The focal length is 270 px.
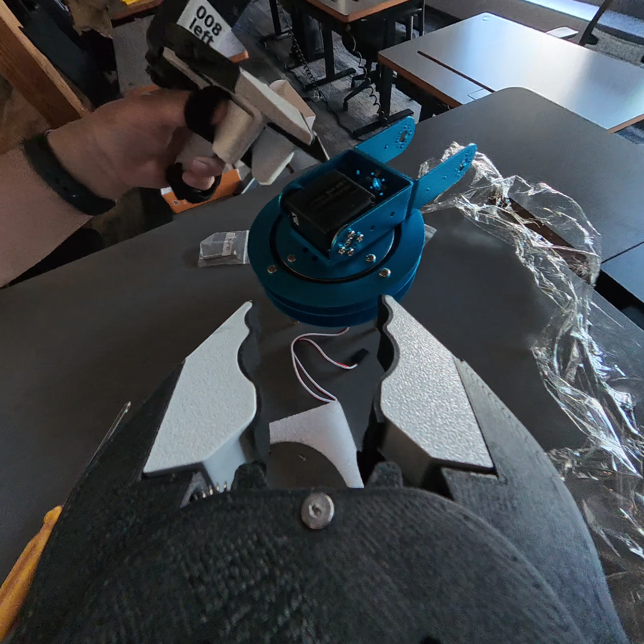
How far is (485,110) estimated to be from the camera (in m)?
0.350

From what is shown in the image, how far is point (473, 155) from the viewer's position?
0.547 ft

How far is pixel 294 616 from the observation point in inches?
1.53

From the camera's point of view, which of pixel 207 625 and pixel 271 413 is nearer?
pixel 207 625

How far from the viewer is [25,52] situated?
1.913 meters

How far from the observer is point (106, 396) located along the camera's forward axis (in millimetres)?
230

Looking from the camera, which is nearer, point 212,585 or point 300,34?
point 212,585

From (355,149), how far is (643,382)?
25.1 centimetres

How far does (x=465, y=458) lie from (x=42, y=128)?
15.287 ft

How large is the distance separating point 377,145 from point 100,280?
311 mm

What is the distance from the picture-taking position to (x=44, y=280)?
30.6 cm

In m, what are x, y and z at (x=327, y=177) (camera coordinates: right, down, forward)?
(0.003, -0.089, 0.167)

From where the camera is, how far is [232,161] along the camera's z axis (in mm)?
216

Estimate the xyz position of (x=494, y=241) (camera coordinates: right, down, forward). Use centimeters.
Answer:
(16.3, -7.6, 25.5)

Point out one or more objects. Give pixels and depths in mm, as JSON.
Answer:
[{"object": "dark table", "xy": [104, 331], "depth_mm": 262}, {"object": "small zip bag", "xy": [223, 249], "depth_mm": 288}, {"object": "black servo", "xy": [324, 205], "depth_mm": 157}]

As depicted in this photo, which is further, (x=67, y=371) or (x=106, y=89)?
(x=106, y=89)

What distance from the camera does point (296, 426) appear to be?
189 mm

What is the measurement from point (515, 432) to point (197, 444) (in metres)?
0.079
